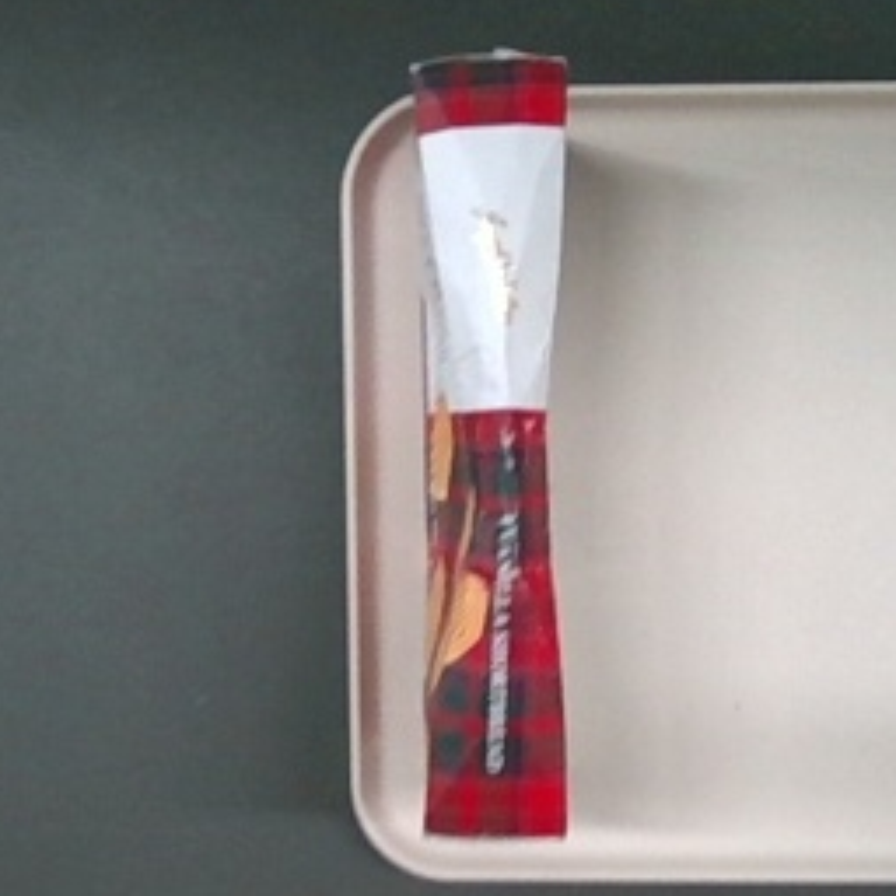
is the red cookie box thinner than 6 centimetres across Yes.
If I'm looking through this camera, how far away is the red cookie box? About 35.9 centimetres.
